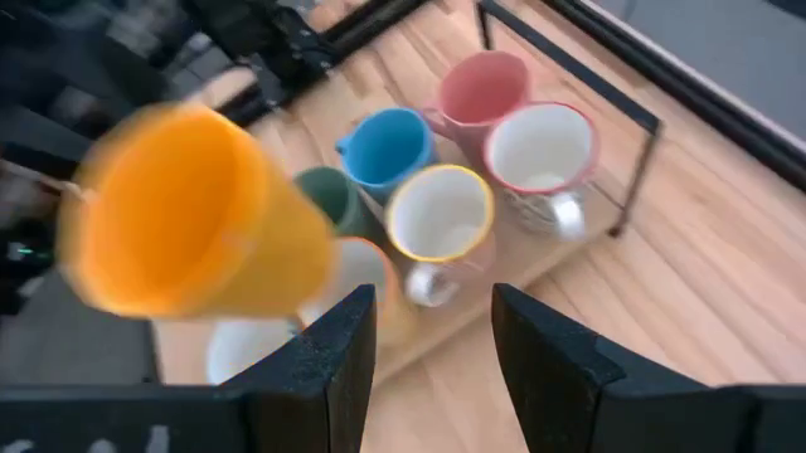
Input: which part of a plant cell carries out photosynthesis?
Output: the chloroplast
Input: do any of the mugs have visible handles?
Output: yes, they do
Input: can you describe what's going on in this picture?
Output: a black two-fingered gripper is pointed at a group of colorful mugs lined up on a light wooden surface. a blurry object looms close to the camera on the left, and there's some dark, out-of-focus stuff behind it.
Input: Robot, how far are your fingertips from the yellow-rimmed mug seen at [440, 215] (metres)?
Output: 0.259 metres
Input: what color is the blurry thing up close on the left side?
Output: yellow-orange
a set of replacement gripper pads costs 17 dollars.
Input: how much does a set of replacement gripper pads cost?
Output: a set of replacement gripper pads costs 17 dollars.
